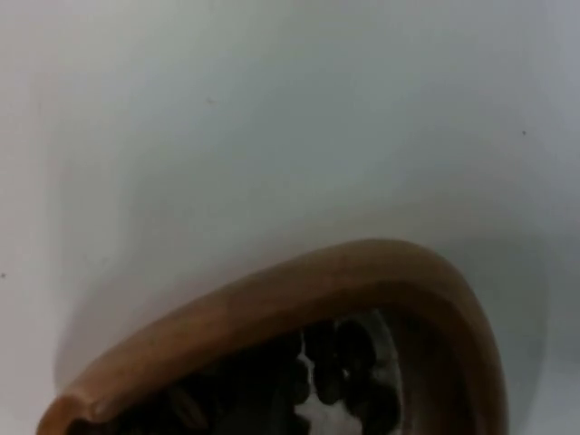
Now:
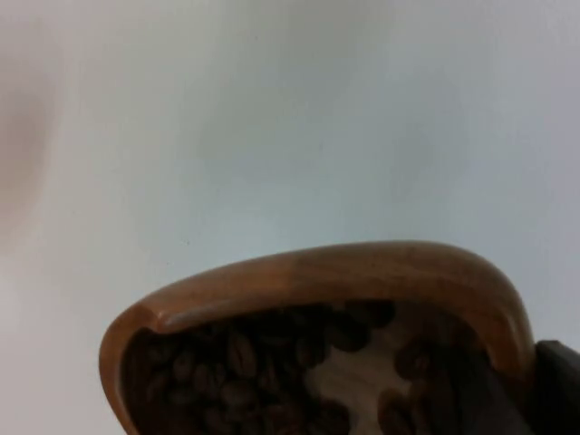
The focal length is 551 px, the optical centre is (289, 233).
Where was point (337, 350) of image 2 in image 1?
moved
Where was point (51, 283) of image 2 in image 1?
out of view
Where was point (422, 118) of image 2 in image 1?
out of view
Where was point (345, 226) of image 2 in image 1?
[429, 137]
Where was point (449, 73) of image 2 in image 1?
out of view
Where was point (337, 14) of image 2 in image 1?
out of view
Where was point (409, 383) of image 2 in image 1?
moved
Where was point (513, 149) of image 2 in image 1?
out of view
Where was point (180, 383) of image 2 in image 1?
moved
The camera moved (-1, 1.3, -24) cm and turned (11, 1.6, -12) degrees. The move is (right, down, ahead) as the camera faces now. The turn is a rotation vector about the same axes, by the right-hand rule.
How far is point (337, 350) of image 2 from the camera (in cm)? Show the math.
In image 1: it moved, so can't triangulate
Estimated depth ≈ 12.4 cm
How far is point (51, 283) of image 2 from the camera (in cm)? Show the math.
In image 1: out of view, so can't triangulate
Estimated depth ≈ 35.4 cm
